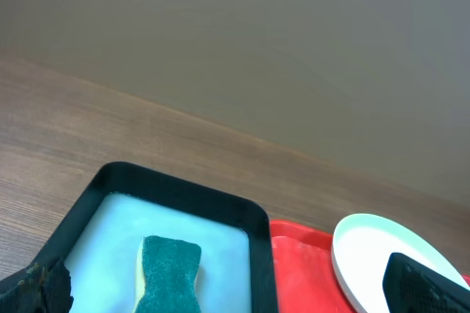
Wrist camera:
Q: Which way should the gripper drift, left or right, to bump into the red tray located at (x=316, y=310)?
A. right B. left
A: A
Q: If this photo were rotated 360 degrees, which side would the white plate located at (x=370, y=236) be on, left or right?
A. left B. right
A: B
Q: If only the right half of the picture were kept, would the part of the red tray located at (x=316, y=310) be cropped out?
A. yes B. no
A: B
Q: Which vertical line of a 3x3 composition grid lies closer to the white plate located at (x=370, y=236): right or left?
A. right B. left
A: A
